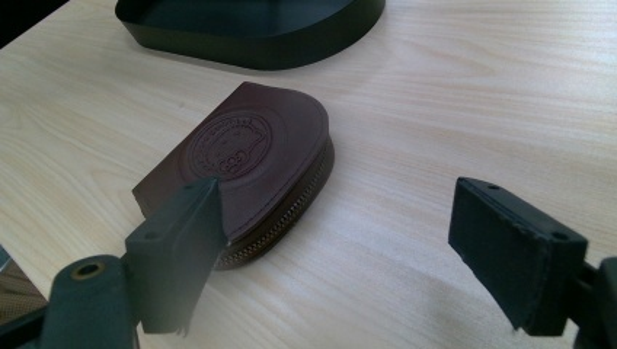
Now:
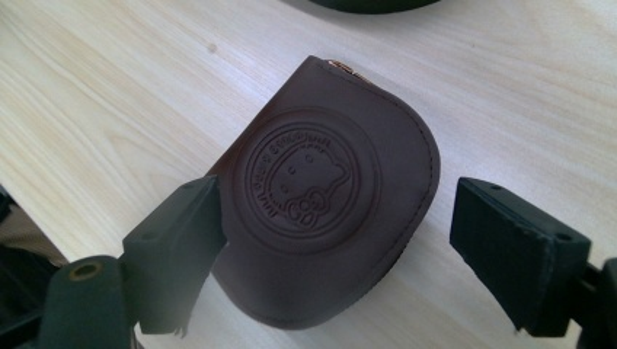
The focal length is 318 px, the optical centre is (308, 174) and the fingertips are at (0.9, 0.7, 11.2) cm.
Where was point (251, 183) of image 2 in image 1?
[192, 157]
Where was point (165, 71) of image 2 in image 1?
[144, 124]
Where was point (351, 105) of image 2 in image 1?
[267, 99]
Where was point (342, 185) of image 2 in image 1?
[259, 143]
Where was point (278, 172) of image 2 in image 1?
[214, 145]
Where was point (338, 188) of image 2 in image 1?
[256, 145]
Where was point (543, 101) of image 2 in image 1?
[412, 92]
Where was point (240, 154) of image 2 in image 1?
[185, 144]
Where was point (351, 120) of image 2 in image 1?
[267, 106]
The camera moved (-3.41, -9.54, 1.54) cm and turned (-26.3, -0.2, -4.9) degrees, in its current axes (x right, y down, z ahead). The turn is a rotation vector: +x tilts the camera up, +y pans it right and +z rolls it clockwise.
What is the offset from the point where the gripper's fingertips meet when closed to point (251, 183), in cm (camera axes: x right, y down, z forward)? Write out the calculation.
Match in image 1: (192, 157)
Lens distortion: small
Corrected for the turn = (192, 157) rotated by (26.3, 0.2, 4.9) degrees = (185, -17)
Shift in y = -17 - 183 = -200 px
Pixels from centre = -17 - 174 = -191 px
Depth = (focal length × move down - pixels from centre × move ahead) / shift = (318 × (-9.54) - (-191) × 1.54) / (-200) = (-3033.72 - (-294.14)) / (-200) = -2739.58 / (-200) = 13.7 cm
Right of the camera = (x - centre x) × depth / focal length = (251 - 308) × 13.7 / 318 = -2.5 cm
Down from the camera = (y - centre y) × depth / focal length = (183 - 174) × 13.7 / 318 = 0.4 cm
From the fingertips = (right, down, depth) - fingertips = (-2.5, 0.4, 13.7) - (0.9, 0.7, 11.2) = (-3.4, -0.3, 2.5) cm
Would closing now pinch that exact spot? no
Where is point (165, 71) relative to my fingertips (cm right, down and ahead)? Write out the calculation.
Match in image 1: (144, 124)
Lens distortion: small
Corrected for the turn = (144, 124) rotated by (26.3, 0.2, 4.9) degrees = (122, -69)
Shift in y = -69 - 71 = -140 px
Pixels from centre = -69 - 174 = -243 px
Depth = (focal length × move down - pixels from centre × move ahead) / shift = (318 × (-9.54) - (-243) × 1.54) / (-140) = (-3033.72 - (-374.22)) / (-140) = -2659.5 / (-140) = 19.0 cm
Right of the camera = (x - centre x) × depth / focal length = (165 - 308) × 19.0 / 318 = -8.5 cm
Down from the camera = (y - centre y) × depth / focal length = (71 - 174) × 19.0 / 318 = -6.2 cm
From the fingertips = (right, down, depth) - fingertips = (-8.5, -6.2, 19.0) - (0.9, 0.7, 11.2) = (-9.4, -6.9, 7.8) cm
Would closing now pinch that exact spot? no
